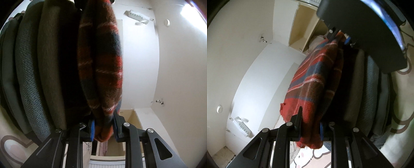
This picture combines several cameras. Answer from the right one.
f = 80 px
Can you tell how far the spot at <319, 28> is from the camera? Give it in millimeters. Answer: 976 millimeters
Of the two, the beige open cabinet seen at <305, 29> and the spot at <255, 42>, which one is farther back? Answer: The beige open cabinet seen at <305, 29>
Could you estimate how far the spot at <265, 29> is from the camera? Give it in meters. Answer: 0.765 meters
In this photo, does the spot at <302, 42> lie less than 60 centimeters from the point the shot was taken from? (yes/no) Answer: No
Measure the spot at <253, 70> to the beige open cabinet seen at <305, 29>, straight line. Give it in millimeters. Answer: 1090 millimeters
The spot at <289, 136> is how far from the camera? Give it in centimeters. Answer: 6.4 centimeters
